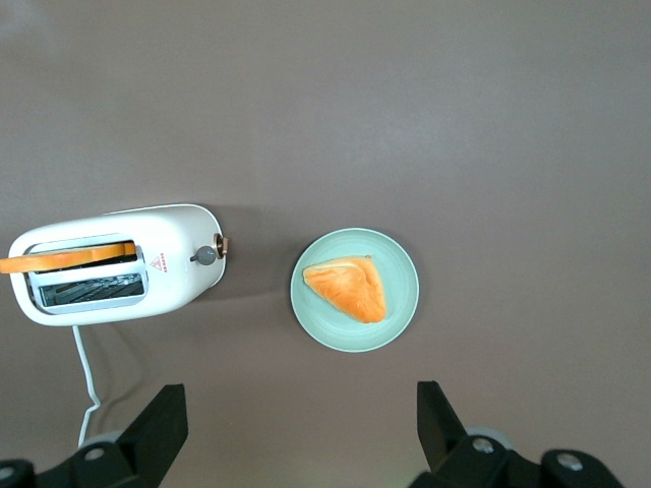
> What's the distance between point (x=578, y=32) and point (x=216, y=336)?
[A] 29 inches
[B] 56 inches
A
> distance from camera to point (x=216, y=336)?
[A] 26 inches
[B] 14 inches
A
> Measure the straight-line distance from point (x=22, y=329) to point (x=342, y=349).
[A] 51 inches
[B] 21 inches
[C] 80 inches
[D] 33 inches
B
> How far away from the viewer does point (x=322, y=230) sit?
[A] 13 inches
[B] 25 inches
B
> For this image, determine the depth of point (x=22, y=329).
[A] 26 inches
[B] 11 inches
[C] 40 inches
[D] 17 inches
A
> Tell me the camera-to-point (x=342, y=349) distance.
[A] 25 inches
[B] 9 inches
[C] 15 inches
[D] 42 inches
A
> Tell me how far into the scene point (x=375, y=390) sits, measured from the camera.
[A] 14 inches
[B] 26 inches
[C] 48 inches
B
